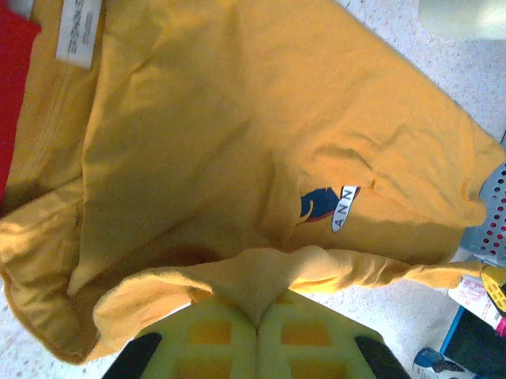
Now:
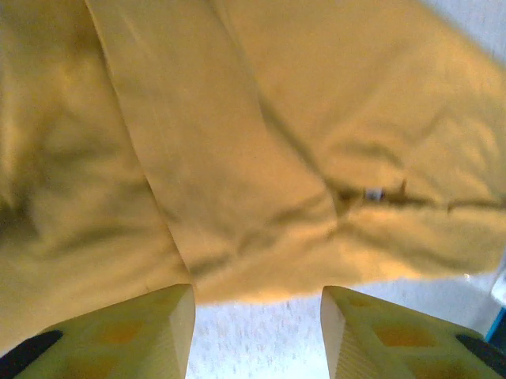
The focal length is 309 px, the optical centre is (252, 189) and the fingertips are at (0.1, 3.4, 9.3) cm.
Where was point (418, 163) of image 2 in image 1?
[384, 167]
